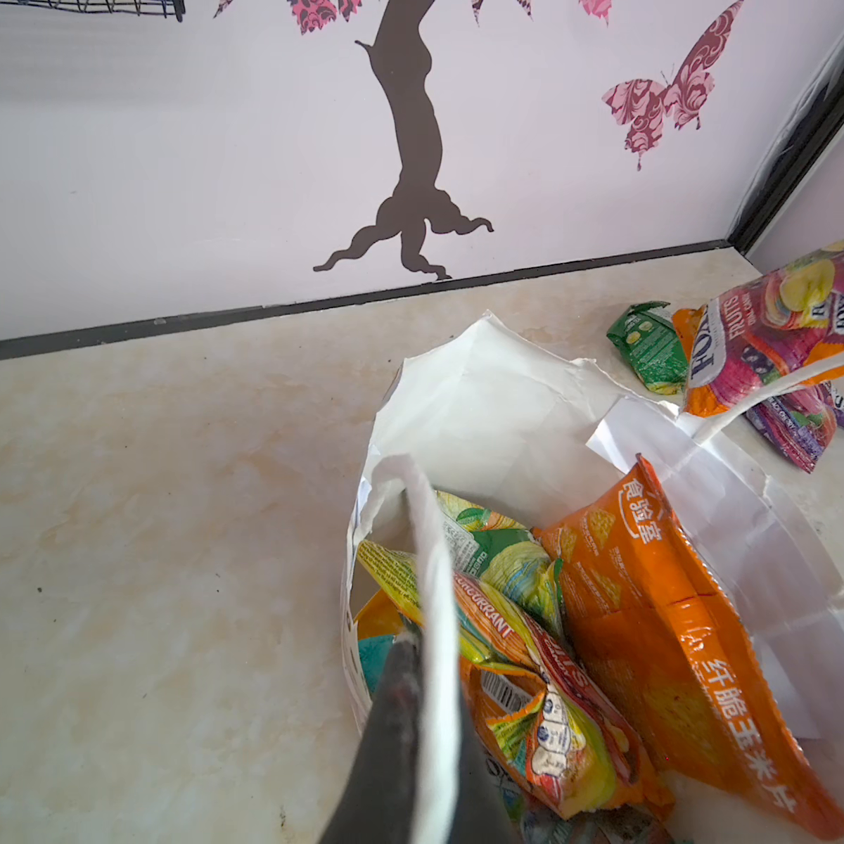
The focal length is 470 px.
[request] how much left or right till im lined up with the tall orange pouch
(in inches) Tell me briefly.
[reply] Estimate: 4.3 inches to the right.
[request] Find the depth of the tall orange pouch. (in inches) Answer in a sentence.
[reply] It's about 8.3 inches away.
